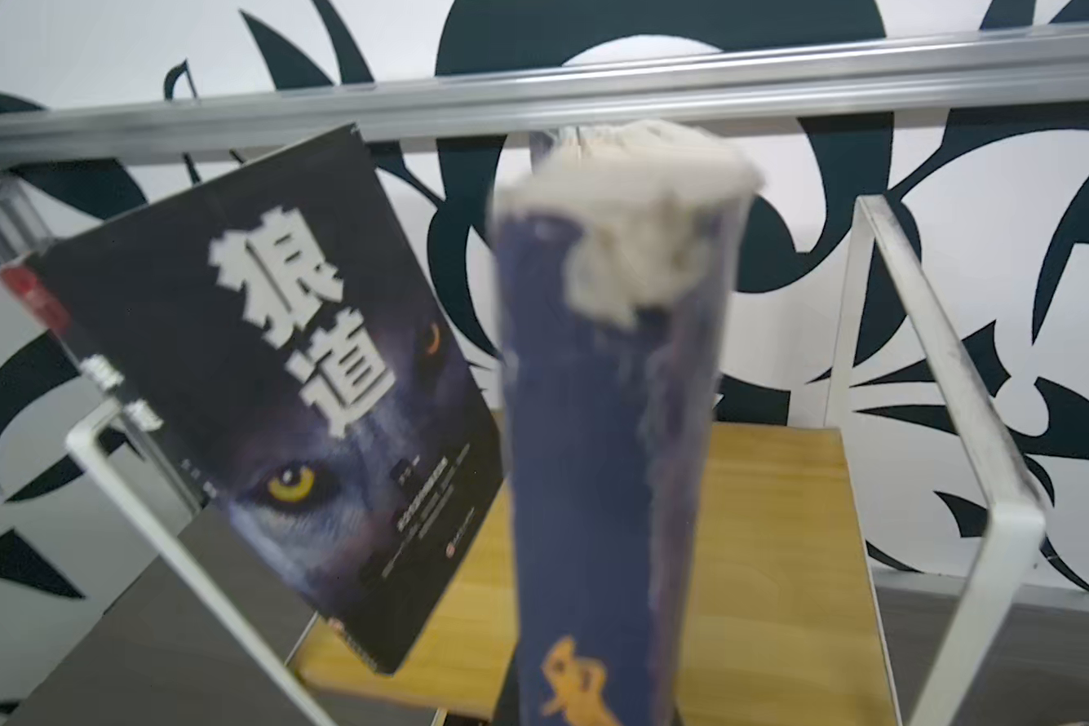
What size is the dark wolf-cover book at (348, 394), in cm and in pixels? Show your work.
True span ≈ 21.0 cm
Endpoints: (170, 197), (475, 534)
Span in the image = sqrt((475 - 170)^2 + (534 - 197)^2) = 455 px
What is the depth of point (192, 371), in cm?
20.3
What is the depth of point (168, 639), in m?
0.530
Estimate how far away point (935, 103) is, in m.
0.305
